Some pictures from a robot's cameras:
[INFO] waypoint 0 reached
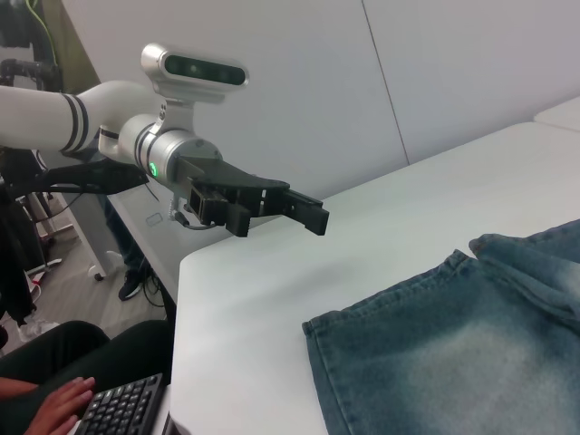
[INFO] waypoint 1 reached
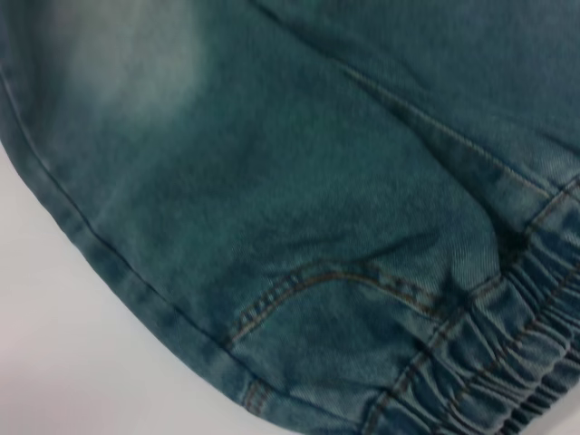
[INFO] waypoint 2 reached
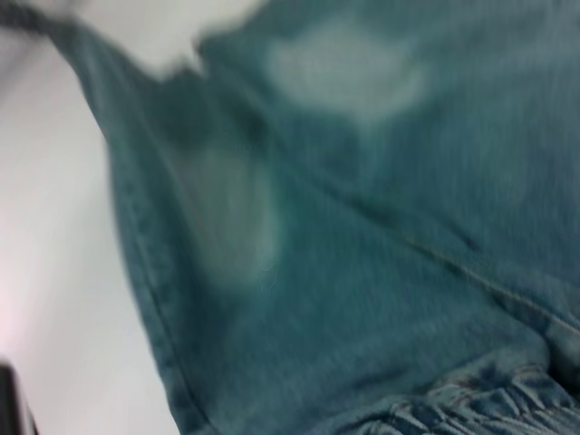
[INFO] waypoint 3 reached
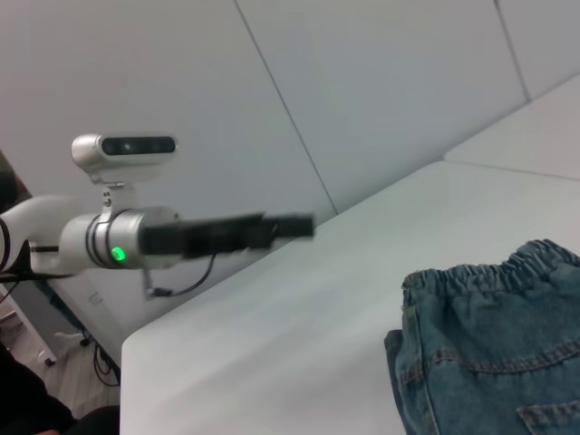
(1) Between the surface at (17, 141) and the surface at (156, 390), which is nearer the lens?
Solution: the surface at (156, 390)
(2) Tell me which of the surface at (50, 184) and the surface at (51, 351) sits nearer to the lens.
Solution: the surface at (50, 184)
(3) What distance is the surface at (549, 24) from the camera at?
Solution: 0.950 m
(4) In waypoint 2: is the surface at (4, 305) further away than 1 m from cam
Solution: no
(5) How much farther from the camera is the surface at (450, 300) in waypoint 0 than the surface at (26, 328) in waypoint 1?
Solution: 0.184 m
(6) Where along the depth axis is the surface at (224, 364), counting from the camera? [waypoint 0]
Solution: 0.543 m
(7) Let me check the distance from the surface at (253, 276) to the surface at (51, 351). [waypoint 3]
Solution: 2.494 m
